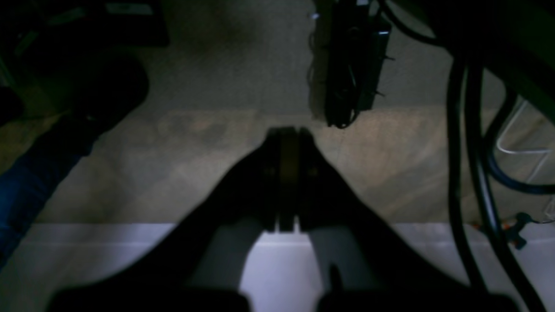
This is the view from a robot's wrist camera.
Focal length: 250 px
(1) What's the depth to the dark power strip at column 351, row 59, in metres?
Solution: roughly 0.485 m
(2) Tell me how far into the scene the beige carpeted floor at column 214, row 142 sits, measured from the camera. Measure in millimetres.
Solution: roughly 710 mm
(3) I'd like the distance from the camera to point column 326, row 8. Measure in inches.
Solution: roughly 18.6 in
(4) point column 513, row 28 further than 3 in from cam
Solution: yes
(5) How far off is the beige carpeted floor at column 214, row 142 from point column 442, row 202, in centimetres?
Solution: roughly 81.8 cm
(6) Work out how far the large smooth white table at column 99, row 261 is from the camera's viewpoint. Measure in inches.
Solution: roughly 36.3 in
